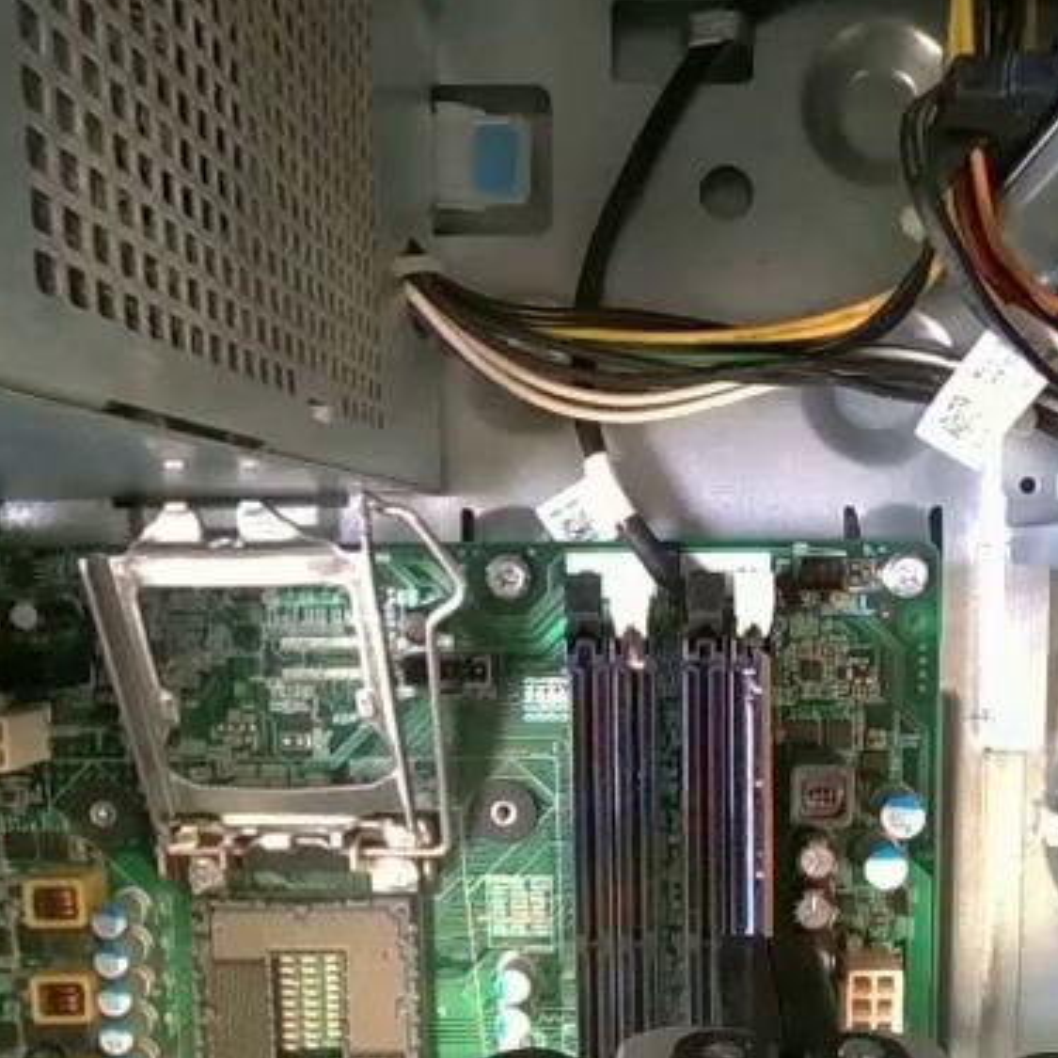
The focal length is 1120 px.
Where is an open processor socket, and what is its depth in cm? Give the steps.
Location: (308, 977)
Edge pixels: (202, 1009), (419, 1005)
Apparent size = √((419 - 202)² + (1009 - 1005)²) = 217 px
True size ≈ 4.1 cm
Depth = focal length · true size / apparent size = 1120 · 4.1 / 217 = 21.2 cm
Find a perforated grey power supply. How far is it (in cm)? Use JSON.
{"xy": [94, 207], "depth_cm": 8.5}
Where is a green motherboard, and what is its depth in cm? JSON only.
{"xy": [292, 828], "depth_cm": 20.0}
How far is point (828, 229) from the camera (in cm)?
20.6
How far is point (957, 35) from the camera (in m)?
0.165
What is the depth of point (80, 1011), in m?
0.205
